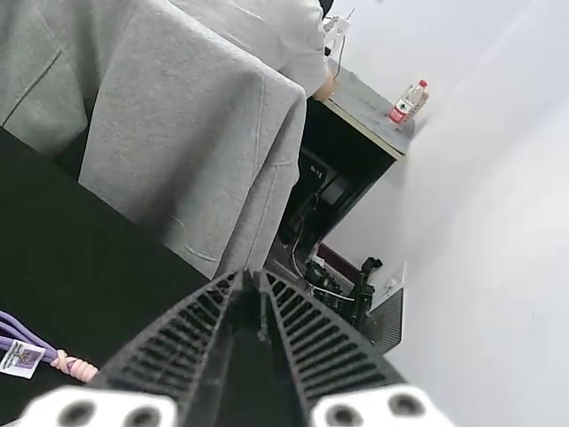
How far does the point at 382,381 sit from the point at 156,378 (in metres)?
0.047

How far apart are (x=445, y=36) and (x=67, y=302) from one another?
1674 millimetres

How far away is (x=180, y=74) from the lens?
1.985ft

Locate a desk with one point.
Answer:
[364, 107]

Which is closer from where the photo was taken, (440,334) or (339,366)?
(339,366)

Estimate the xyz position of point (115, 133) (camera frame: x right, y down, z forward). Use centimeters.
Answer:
(-26.6, -12.2, 65.1)

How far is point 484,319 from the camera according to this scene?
3.237 feet

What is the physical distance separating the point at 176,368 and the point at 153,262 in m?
0.456

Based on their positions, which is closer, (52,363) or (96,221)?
(52,363)

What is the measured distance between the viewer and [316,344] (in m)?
0.094

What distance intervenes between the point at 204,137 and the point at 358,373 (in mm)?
615

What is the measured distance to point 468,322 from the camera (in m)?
1.029

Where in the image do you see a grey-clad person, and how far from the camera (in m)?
(179, 133), 0.653 m

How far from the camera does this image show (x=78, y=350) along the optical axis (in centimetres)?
39.9

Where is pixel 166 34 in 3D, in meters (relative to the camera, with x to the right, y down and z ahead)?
(-0.162, -0.251, 0.578)

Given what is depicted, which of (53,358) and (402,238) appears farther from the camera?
(402,238)

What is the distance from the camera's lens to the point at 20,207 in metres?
0.477

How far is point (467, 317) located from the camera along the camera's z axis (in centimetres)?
105.0

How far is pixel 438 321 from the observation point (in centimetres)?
115.3
